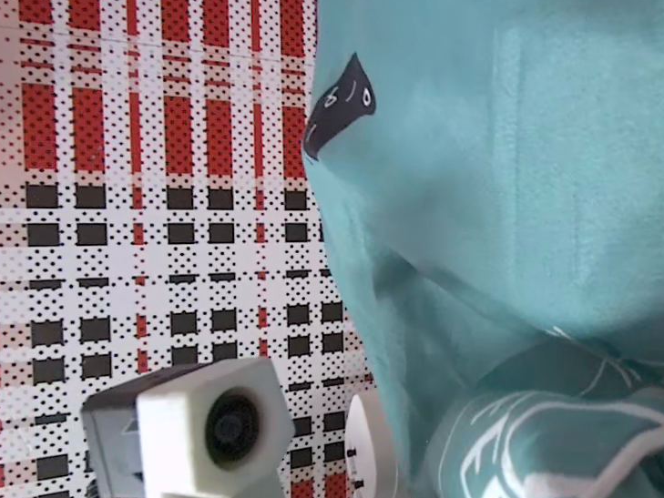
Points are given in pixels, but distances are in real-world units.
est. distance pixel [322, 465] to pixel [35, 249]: 32.8 centimeters.
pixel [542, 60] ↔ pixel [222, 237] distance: 56.0 centimeters.
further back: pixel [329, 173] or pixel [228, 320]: Pixel [228, 320].
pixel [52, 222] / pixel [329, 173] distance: 42.6 centimeters.
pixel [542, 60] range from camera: 13.7 centimeters.
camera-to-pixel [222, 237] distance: 67.7 centimeters.
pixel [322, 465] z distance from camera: 70.1 centimeters.
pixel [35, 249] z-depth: 63.6 centimeters.
